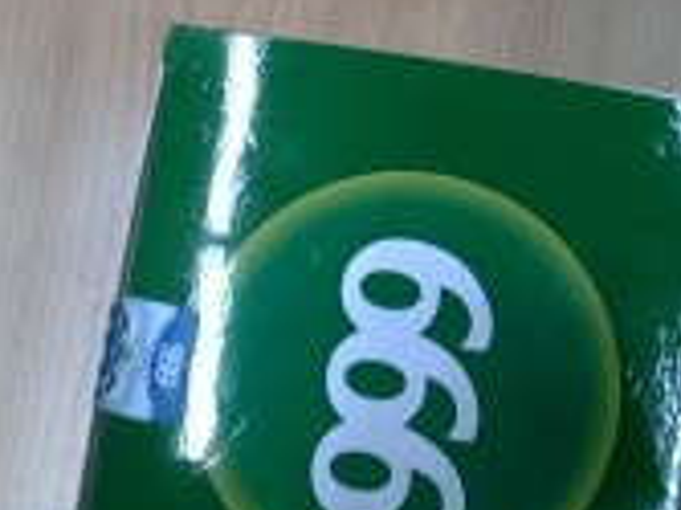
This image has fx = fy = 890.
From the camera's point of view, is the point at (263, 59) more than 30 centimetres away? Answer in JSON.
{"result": false}
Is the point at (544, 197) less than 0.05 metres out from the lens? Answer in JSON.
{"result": false}
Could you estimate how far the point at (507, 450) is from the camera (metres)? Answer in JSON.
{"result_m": 0.111}
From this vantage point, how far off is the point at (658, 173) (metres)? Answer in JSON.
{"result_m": 0.117}
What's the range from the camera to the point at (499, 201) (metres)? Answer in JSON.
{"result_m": 0.115}
